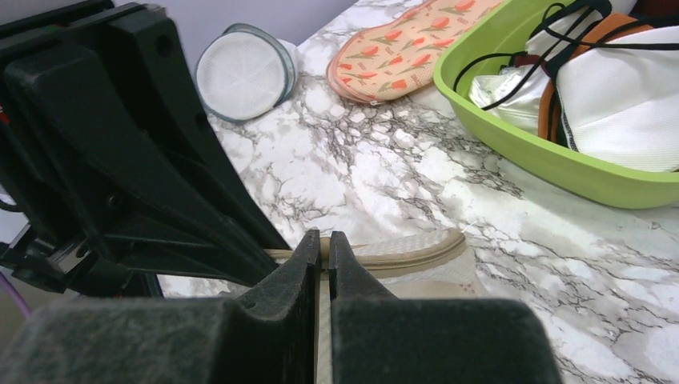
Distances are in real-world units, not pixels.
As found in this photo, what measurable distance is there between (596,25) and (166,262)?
15.38 inches

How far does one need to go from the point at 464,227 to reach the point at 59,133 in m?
0.329

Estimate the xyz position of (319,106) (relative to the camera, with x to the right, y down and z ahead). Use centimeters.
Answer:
(-3.6, -14.3, 56.1)

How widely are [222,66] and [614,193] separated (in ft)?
1.917

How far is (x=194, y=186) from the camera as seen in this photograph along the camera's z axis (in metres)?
0.148

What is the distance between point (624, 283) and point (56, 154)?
368mm

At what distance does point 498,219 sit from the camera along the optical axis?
0.343 meters

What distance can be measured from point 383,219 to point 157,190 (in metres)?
0.290

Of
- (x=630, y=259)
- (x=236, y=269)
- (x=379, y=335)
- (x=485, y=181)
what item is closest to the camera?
(x=379, y=335)

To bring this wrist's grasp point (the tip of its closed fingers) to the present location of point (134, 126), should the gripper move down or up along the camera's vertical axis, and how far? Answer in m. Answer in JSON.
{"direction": "up", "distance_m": 0.042}

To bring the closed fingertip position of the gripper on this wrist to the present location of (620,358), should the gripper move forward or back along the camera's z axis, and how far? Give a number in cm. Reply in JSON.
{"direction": "forward", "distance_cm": 10.0}

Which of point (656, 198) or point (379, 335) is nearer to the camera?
point (379, 335)

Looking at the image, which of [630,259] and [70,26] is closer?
[70,26]

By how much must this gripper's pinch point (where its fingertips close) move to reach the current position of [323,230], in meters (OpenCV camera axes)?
(-0.015, 0.024, 0.264)

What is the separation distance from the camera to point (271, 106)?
59.7cm

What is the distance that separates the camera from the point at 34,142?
11.1 cm

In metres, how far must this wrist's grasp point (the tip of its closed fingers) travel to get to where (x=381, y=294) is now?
0.070

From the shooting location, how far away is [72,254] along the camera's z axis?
0.146 m

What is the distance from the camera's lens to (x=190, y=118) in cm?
14.0

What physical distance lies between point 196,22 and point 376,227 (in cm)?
52.4

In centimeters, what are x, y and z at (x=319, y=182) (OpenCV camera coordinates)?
(-2.9, -1.6, 46.2)

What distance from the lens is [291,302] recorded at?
74 millimetres

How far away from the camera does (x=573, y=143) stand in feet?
1.036

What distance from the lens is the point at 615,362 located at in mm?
249

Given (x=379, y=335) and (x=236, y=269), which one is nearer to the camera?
(x=379, y=335)

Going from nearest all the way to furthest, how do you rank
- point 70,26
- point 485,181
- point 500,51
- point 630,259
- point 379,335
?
point 379,335 → point 70,26 → point 630,259 → point 485,181 → point 500,51

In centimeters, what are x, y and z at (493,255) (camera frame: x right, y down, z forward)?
(14.2, 5.7, 32.4)
